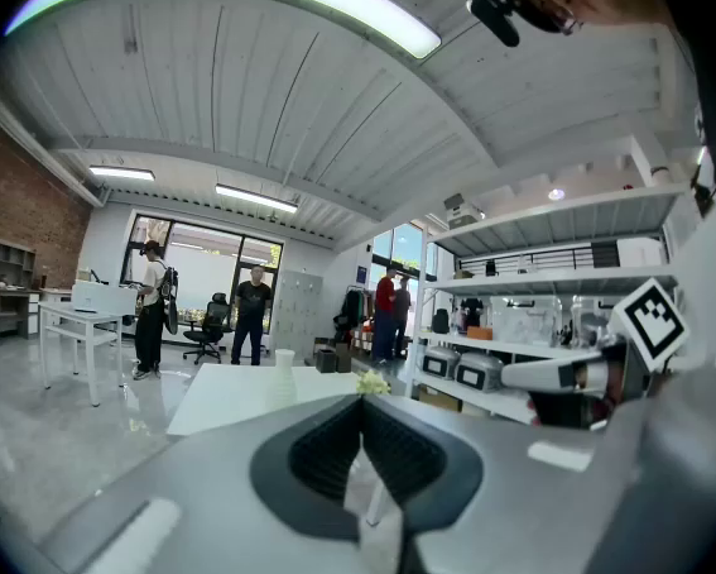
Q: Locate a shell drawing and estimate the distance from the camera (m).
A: There isn't a shell drawing in this view.
Q: Give a pixel on a vase, and its distance along the optical axis in m.
A: (282, 357), 0.53 meters
Q: Say the depth of the spot at pixel (523, 257).
A: Maybe 1.37 meters.
